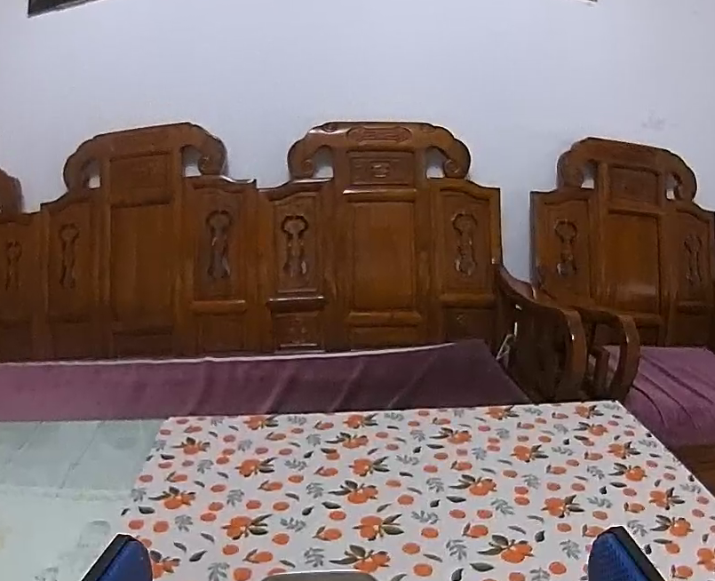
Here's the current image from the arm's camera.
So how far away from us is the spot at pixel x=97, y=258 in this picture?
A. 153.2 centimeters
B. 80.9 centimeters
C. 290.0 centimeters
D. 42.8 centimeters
A
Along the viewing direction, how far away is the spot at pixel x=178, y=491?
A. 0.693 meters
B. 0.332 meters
A
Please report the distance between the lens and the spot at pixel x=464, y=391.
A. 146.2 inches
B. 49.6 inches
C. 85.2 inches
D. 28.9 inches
B
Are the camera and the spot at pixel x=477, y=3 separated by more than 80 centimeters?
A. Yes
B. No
A
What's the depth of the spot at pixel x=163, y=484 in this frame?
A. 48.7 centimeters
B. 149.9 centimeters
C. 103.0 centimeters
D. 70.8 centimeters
D
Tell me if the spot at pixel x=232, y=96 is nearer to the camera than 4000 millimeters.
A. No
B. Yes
B
